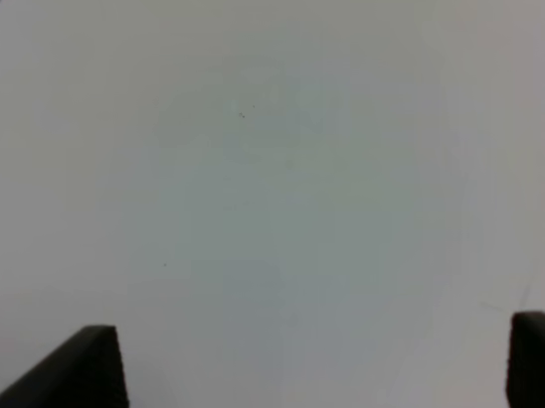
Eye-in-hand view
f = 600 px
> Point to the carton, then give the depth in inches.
Carton not visible.
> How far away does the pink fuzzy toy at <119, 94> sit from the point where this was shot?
Not visible.
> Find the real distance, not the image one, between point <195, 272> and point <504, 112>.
9.4 inches.
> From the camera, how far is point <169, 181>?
15.9 inches.
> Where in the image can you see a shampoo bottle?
Not in this picture.
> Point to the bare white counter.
<268, 156>
